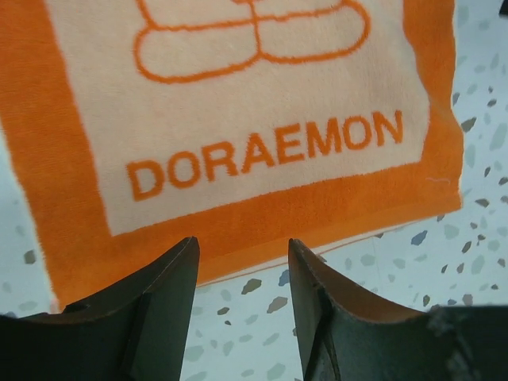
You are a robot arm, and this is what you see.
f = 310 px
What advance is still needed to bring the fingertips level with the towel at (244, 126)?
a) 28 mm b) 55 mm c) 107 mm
c
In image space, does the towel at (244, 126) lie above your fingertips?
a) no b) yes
b
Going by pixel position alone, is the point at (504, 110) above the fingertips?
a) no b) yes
b
